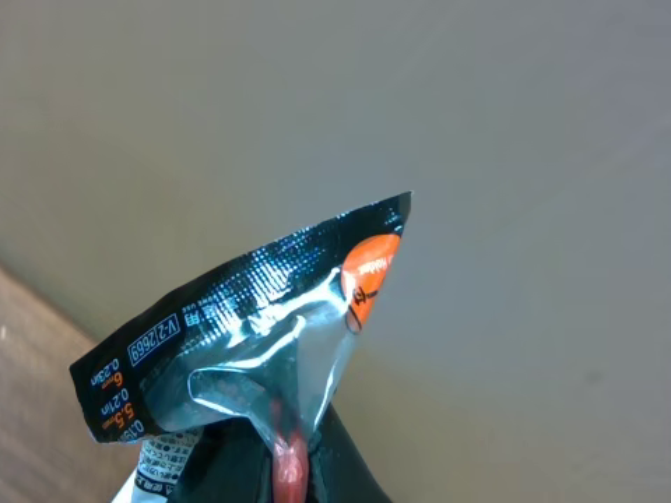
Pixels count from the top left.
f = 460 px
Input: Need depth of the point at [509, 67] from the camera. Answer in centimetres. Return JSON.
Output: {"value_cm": 18.3}
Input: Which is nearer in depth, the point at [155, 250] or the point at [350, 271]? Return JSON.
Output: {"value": "point at [350, 271]"}
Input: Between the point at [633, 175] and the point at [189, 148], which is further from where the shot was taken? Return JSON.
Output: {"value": "point at [189, 148]"}
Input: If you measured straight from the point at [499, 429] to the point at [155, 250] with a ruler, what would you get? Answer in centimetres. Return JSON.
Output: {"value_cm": 22.0}
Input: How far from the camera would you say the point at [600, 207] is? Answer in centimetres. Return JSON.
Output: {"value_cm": 19.8}
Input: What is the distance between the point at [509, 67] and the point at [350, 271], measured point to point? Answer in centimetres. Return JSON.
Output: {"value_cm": 14.4}
